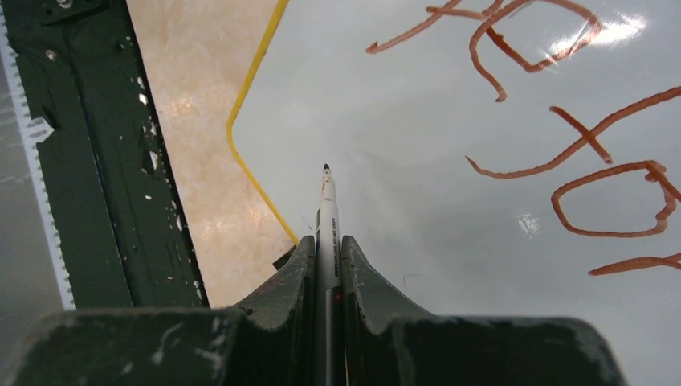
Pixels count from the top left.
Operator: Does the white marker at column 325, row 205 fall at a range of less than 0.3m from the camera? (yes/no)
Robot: yes
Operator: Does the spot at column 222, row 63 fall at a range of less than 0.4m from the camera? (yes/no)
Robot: yes
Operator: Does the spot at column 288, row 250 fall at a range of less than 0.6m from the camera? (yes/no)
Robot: yes
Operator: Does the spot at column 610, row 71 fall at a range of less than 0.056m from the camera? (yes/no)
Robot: no
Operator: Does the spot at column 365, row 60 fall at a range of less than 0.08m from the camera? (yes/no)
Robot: no
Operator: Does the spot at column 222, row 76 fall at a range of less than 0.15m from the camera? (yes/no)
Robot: no
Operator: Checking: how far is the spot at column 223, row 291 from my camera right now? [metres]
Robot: 0.316m
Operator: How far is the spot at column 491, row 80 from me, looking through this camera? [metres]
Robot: 0.143m
